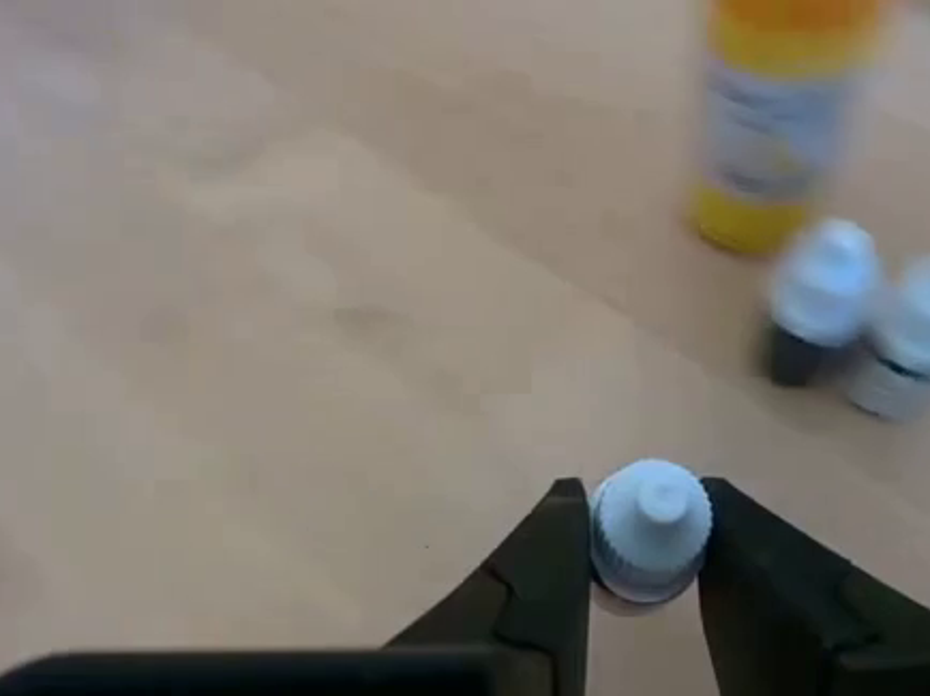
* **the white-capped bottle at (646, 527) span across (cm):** 1.5
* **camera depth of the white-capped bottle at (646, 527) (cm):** 8.4
